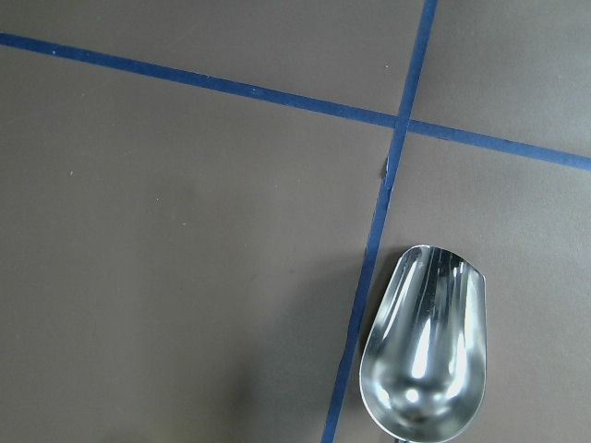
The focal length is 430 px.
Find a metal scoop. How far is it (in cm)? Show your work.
Position in the image: (423, 360)
Endpoints: (372, 328), (485, 365)
Span in the image = sqrt((485 - 372)**2 + (365 - 328)**2) = 119 px
True span ~ 9.6 cm
Distance from the camera = focal length * true span / span in the image = 430 * 9.6 / 119 = 34.7 cm
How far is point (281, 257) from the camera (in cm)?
36.0
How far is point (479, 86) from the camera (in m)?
0.35
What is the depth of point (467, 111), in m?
0.35
